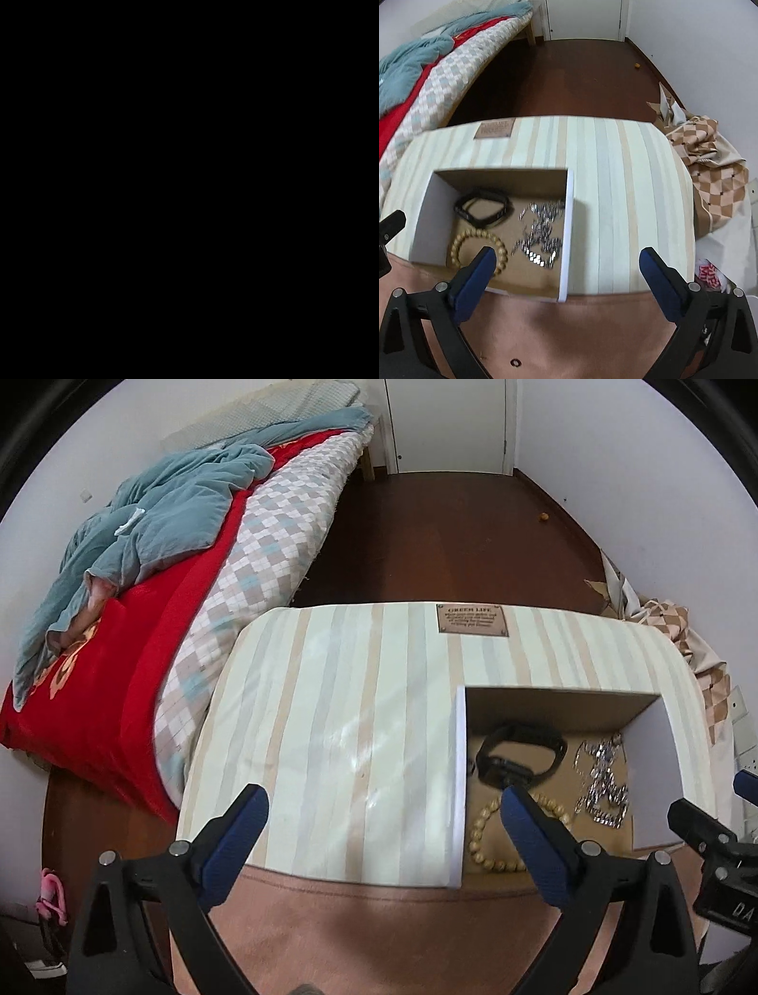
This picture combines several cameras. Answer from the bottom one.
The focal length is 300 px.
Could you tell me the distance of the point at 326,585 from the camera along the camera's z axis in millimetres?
1070

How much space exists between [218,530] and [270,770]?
438 mm

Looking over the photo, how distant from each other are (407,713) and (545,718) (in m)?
0.115

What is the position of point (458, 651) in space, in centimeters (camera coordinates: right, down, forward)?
(7.7, -3.6, 27.8)

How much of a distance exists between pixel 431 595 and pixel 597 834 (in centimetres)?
91.5

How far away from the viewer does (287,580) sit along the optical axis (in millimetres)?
419

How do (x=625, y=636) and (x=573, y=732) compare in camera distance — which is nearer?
(x=573, y=732)

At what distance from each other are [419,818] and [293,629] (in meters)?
0.237

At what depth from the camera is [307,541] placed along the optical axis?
468 mm

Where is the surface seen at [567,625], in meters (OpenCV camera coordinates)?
(0.214, -0.073, 0.279)

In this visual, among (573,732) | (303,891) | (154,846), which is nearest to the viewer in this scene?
(303,891)

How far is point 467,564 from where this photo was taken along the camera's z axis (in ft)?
3.433

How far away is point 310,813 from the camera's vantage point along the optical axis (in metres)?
0.215

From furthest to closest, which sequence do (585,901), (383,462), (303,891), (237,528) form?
1. (383,462)
2. (237,528)
3. (303,891)
4. (585,901)

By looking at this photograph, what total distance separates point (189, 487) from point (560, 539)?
4.931ft

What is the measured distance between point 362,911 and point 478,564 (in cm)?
116.1

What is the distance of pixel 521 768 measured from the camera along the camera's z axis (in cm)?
18.1

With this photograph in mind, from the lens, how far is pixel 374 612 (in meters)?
0.318

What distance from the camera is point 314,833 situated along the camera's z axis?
0.206 meters

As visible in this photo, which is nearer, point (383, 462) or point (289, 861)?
point (289, 861)

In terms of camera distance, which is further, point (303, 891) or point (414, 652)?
point (414, 652)

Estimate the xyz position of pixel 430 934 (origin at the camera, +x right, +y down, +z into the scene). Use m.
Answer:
(0.037, 0.178, 0.154)

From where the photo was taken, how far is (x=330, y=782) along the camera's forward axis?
227 millimetres
